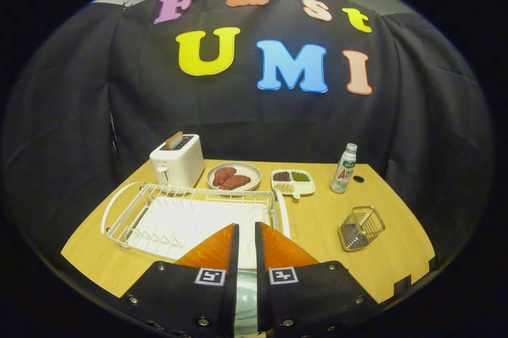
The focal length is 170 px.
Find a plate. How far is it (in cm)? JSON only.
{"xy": [246, 169], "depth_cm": 68.9}
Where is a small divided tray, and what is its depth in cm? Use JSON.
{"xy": [294, 187], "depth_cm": 57.0}
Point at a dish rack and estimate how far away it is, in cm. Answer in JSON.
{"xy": [172, 215], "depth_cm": 43.8}
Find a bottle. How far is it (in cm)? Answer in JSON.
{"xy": [347, 161], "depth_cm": 48.7}
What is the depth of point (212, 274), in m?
0.063
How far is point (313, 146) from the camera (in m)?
0.882
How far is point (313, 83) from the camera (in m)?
0.746
